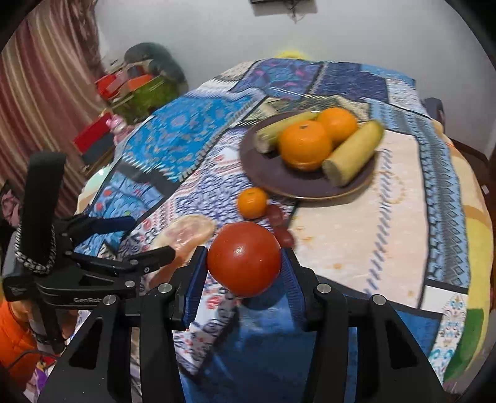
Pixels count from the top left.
To fit around the red tomato, the fingers should spread 45 millimeters.
The 3D distance between the stuffed toy at (117, 125) and the red tomato at (244, 258) comes to 997 millimeters.
